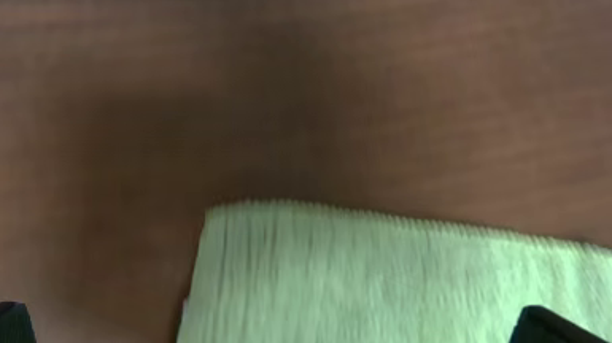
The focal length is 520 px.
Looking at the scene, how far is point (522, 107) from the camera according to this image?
0.22 meters

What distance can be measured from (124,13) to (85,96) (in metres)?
0.04

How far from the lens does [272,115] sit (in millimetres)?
194

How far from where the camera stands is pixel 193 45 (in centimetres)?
19.3

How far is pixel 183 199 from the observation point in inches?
7.05

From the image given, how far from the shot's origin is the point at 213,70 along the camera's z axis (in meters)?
0.19

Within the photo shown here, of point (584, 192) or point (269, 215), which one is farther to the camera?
point (584, 192)

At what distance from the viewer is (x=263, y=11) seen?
0.664 ft

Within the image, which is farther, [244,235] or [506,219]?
[506,219]

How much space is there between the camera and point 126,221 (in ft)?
0.57

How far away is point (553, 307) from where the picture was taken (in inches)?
7.88

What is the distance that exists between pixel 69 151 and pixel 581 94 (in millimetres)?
208

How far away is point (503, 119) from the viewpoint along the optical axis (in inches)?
8.47

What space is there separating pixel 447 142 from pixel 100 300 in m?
0.14

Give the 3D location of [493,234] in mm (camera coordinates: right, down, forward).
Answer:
(71, 24, 202)

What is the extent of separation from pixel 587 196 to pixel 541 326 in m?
0.15

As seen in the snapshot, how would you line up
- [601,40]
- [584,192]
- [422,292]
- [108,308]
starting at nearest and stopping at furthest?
[108,308] < [422,292] < [584,192] < [601,40]

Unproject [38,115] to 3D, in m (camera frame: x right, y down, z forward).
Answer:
(-0.094, -0.020, 0.174)

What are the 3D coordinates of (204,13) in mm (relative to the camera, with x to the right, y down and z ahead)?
(-40, -62, 197)

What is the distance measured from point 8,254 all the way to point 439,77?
6.80 inches

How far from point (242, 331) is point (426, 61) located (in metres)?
0.13

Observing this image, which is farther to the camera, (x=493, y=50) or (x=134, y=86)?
(x=493, y=50)

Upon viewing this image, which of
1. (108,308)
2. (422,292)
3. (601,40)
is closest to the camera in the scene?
(108,308)
